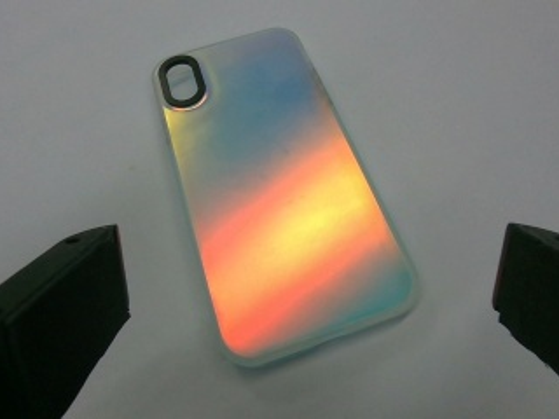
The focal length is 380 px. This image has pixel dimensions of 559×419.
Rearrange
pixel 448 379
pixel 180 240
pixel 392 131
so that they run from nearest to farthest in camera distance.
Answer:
pixel 448 379 < pixel 180 240 < pixel 392 131

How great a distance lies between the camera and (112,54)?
0.658 ft

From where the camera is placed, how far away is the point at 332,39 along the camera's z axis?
0.664 ft

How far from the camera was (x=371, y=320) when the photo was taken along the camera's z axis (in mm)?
138

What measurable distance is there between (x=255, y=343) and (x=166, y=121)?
0.360 feet

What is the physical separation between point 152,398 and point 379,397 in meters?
0.077

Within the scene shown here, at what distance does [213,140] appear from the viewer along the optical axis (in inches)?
6.89

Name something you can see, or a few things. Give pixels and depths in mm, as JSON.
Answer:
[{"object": "phone", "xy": [280, 187], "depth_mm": 163}]

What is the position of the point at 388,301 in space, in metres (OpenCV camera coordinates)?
(0.041, 0.034, 0.141)

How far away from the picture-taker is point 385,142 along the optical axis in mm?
173

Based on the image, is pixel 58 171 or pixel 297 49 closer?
pixel 58 171

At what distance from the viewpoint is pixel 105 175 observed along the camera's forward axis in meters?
0.167

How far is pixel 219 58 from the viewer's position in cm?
19.8

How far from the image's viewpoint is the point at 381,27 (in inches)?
8.11

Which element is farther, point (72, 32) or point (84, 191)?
point (72, 32)

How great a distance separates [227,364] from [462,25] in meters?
0.207

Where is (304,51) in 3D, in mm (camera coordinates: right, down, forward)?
(13, -83, 199)

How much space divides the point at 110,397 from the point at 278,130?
12.6 centimetres
